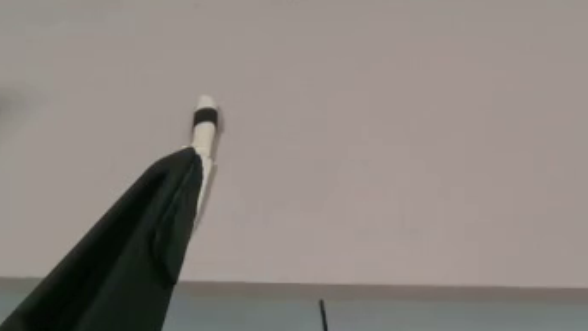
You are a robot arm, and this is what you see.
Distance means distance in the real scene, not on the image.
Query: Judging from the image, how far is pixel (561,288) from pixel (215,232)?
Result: About 256 millimetres.
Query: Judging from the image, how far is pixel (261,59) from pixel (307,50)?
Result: About 53 millimetres.
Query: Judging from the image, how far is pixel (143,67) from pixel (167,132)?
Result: About 136 millimetres.
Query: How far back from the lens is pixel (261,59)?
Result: Close to 638 millimetres.
